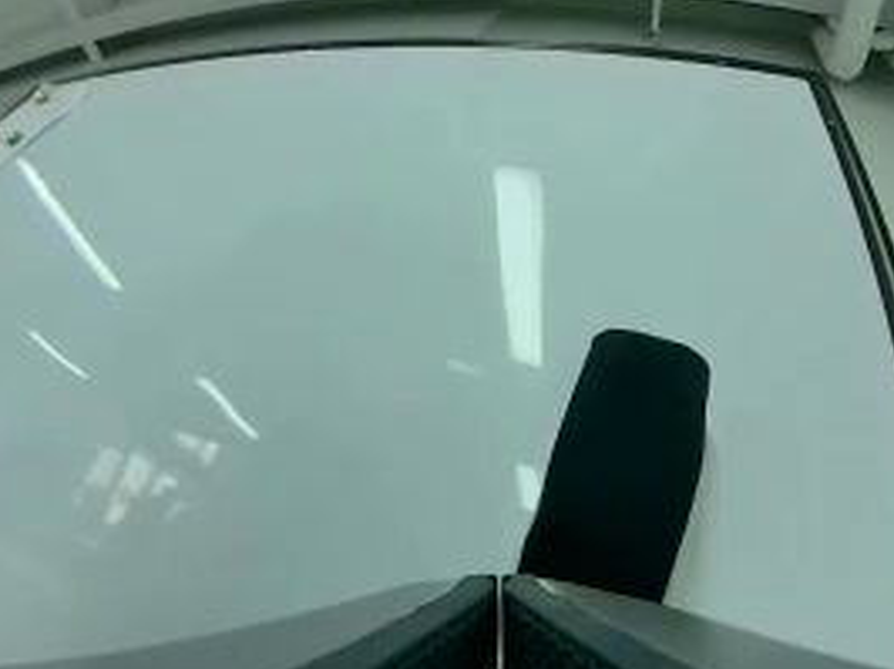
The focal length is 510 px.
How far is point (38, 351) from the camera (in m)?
0.274
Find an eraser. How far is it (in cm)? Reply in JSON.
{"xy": [620, 458], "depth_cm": 17.8}
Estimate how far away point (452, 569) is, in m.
0.184
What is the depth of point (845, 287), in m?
0.262
